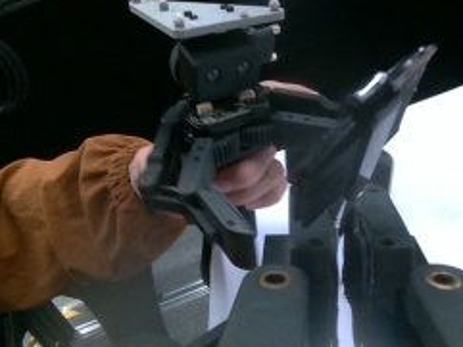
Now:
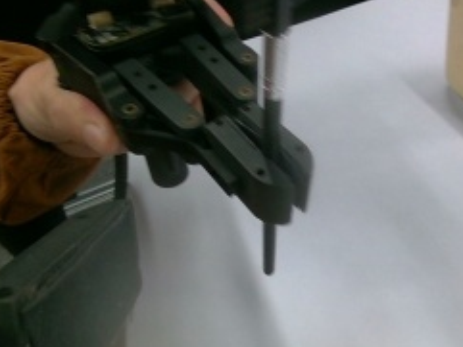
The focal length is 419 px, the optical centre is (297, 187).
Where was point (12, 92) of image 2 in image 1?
[131, 166]
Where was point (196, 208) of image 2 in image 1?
hidden
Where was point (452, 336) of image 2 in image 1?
out of view
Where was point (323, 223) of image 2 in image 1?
hidden
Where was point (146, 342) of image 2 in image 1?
out of view
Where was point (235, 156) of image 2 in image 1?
moved
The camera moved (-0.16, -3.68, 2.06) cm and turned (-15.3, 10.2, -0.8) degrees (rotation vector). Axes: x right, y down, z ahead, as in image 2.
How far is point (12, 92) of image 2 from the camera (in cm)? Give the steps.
In image 1: (131, 166)
Lens distortion: small
With the camera's turn undone = (131, 166) rotated by (15.3, -10.2, 0.8) degrees = (25, 38)
Shift in y = 38 - 92 = -54 px
Pixels from centre = 38 - 187 = -149 px
Depth = (focal length * move down - pixels from centre * move ahead) / shift = (419 * (-3.68) - (-149) * 2.06) / (-54) = (-1541.92 - (-306.94)) / (-54) = -1234.98 / (-54) = 22.9 cm
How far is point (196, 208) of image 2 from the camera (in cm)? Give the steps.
In image 1: hidden, so can't triangulate
Estimated depth: about 33.3 cm
